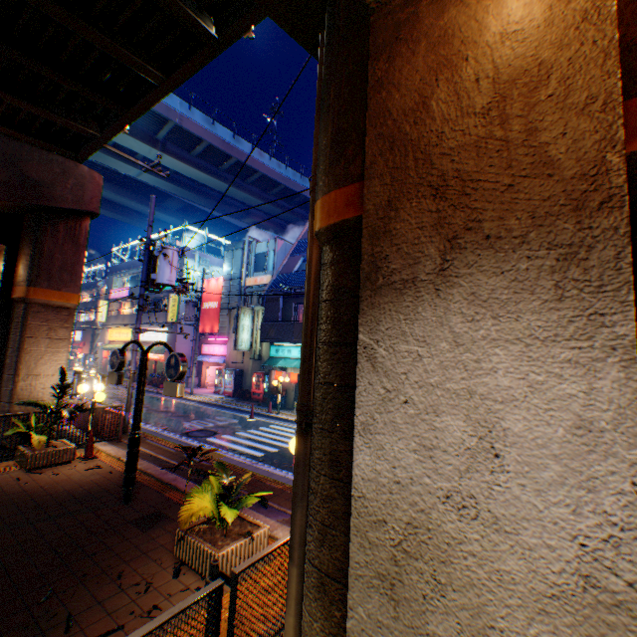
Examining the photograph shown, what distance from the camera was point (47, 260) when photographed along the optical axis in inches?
396

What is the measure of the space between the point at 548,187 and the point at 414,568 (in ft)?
7.91

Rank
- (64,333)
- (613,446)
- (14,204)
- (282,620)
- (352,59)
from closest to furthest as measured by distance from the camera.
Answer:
(613,446), (352,59), (282,620), (14,204), (64,333)

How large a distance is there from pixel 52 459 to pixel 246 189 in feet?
123

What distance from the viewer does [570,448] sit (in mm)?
1619

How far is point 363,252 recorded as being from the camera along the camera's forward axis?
2469mm

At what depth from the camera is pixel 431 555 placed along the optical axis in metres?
1.93

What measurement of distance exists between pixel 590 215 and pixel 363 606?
2.75 m

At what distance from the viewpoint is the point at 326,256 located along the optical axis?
3213 mm

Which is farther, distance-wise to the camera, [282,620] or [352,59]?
[282,620]

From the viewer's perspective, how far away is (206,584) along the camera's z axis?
123 inches

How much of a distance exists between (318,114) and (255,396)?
21.2m

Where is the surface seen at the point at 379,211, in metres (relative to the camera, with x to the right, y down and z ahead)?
(0.47, -0.82, 2.43)

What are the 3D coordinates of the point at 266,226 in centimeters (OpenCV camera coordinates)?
(-814, -1434, 4959)

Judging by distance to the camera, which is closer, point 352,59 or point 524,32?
point 524,32

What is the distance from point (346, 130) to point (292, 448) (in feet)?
14.1

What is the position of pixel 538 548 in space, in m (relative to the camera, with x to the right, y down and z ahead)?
(1.14, 1.19, 1.64)

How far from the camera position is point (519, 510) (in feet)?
5.61

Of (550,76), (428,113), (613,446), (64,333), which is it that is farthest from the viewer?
(64,333)

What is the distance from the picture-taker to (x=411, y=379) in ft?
6.98

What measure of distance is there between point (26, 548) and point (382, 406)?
6.60m

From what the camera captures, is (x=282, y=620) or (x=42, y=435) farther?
(x=42, y=435)

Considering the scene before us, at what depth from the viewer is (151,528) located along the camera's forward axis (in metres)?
5.85
